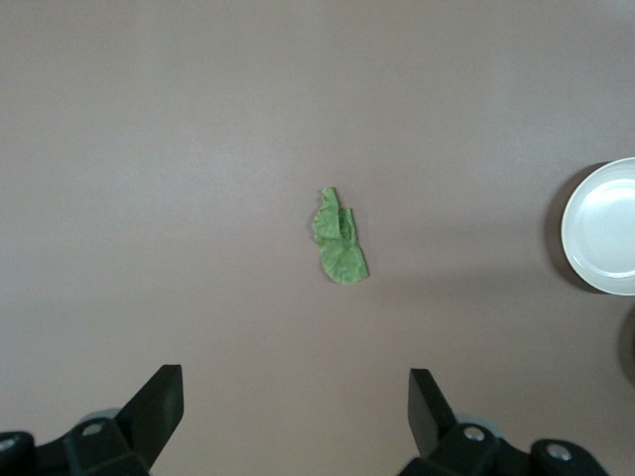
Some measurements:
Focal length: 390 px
| shift to point the fingers at the lettuce at (339, 236) | right 3.8 cm, up 3.4 cm |
| forward gap from the jaw tips along the tool axis to the lettuce at (339, 236) | 41.6 cm |
